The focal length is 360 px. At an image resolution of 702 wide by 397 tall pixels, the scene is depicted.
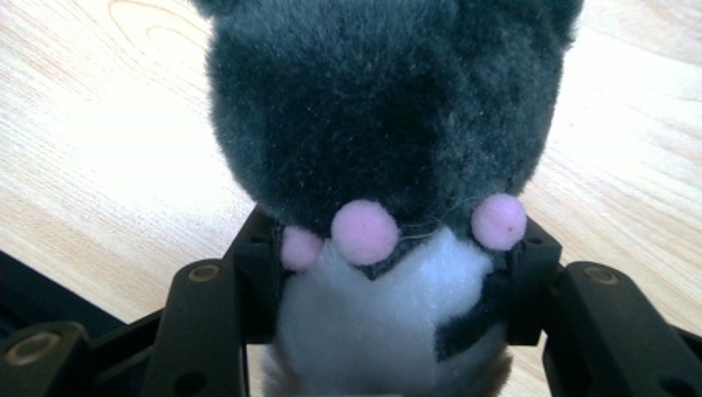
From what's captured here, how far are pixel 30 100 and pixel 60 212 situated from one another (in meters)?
0.057

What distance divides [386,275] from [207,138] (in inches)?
5.40

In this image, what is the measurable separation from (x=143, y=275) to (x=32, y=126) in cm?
9.2

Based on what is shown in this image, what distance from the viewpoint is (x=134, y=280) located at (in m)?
0.187

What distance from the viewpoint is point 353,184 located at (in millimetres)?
71

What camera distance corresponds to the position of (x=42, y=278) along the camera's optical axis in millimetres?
191

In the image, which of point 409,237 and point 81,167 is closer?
point 409,237

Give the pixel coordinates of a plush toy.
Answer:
(373, 108)

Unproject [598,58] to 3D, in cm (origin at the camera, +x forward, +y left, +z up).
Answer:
(16.6, -11.6, 6.5)

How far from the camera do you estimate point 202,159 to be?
0.178 m

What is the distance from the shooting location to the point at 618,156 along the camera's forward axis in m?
0.172

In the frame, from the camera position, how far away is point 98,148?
179 millimetres

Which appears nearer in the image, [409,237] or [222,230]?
[409,237]

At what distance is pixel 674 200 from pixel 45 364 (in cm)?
23.6

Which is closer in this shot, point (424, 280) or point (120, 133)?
point (424, 280)

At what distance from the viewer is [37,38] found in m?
0.174

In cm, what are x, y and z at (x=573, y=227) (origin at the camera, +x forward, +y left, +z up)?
(17.7, -11.0, -1.4)

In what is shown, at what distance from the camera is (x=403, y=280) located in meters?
0.073
